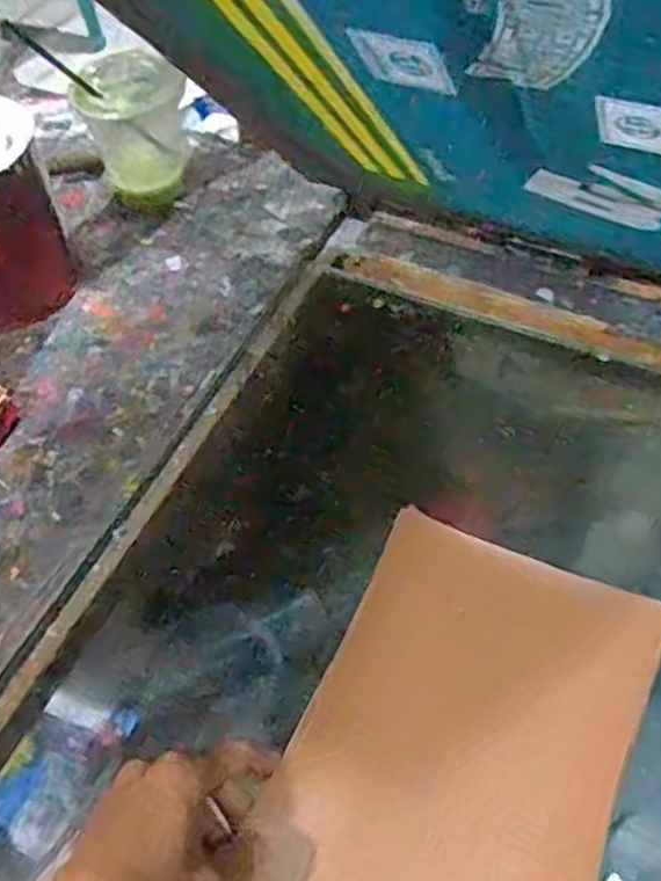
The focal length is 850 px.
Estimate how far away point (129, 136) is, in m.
0.676
